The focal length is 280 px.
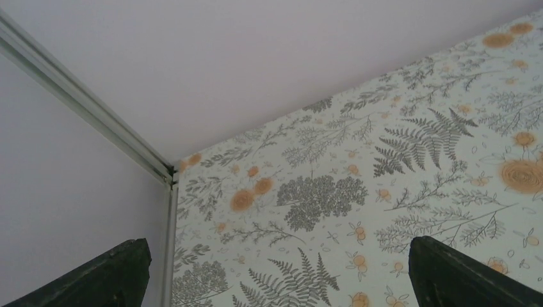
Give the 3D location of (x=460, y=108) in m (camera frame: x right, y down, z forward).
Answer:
(0.274, -0.065, 0.400)

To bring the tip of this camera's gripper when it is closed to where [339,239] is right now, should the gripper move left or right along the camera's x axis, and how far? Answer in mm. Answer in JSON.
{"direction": "right", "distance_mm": 83}

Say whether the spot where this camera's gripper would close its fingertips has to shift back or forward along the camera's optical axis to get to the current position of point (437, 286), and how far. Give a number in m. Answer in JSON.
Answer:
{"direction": "back", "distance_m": 0.017}

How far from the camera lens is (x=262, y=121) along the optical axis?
547 mm

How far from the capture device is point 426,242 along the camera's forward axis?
0.084 metres

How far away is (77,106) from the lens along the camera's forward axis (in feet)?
1.375

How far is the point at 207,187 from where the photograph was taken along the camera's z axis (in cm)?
48.8

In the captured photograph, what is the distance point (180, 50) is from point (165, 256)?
0.324m

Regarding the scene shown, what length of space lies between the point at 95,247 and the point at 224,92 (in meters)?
0.305

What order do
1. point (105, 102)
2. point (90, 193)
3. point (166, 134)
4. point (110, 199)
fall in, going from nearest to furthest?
1. point (90, 193)
2. point (110, 199)
3. point (105, 102)
4. point (166, 134)

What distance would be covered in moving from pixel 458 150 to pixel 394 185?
9.7cm

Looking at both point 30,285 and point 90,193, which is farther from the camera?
point 90,193

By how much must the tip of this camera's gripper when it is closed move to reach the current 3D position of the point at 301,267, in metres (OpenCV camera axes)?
(0.035, 0.109, 0.251)

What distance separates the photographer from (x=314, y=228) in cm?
37.1

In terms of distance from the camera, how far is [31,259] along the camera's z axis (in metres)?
0.290

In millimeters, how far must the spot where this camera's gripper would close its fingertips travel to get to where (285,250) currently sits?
288

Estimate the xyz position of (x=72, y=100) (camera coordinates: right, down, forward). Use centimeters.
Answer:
(-30.2, -7.8, 41.3)

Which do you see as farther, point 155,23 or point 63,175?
point 155,23

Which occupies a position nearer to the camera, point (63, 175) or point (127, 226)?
point (63, 175)

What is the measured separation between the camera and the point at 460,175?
343 mm

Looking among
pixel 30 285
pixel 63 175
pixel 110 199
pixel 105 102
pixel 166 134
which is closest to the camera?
pixel 30 285

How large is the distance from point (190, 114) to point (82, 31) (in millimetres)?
196

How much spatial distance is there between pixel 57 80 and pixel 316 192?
404mm

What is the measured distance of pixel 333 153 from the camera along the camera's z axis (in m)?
0.434

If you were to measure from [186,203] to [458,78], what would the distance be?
0.492 metres

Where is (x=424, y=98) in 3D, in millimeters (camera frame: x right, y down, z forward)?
(240, -86, 435)

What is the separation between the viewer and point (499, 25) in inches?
18.82
